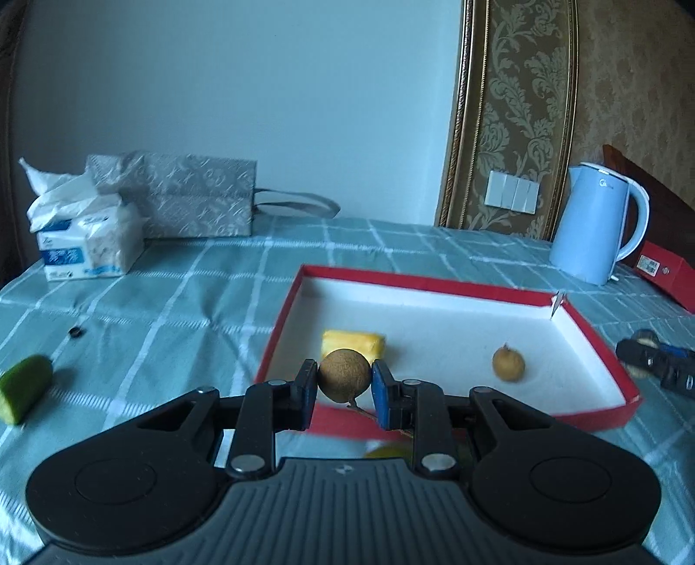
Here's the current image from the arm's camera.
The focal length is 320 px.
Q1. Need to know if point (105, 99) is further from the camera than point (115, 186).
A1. yes

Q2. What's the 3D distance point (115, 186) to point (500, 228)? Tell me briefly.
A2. ~85.8 cm

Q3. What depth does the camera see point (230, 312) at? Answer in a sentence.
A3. I'd say 30.2 cm.

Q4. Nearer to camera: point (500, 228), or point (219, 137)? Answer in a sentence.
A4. The nearer one is point (219, 137).

